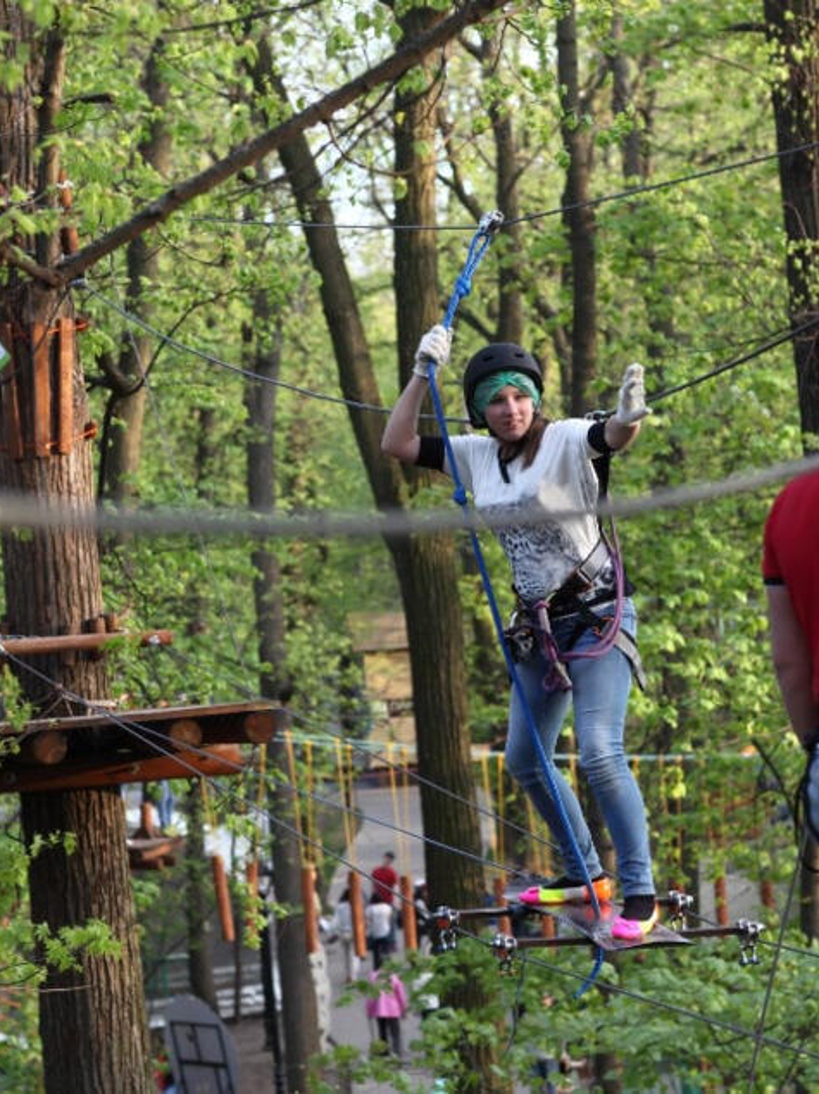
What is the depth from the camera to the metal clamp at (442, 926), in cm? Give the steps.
Opposite edges: (443, 905), (443, 952)
True span across the view: about 16.3 cm
Span in the image = 952 - 905 = 47 px
Focal length: about 3990 px
Depth = focal length * true span / span in the image = 3990 * 16.3 / 47 = 1383.8 cm
